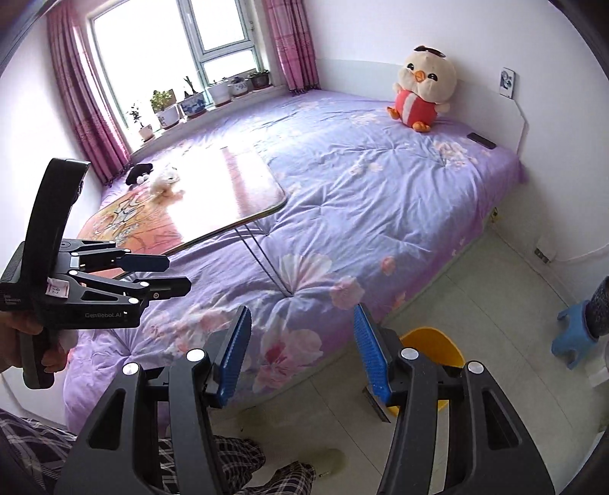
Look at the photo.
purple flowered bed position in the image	x=381, y=198
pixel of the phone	x=482, y=141
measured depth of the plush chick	0.815 m.
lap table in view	Yes.
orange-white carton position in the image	Orange-white carton not visible.
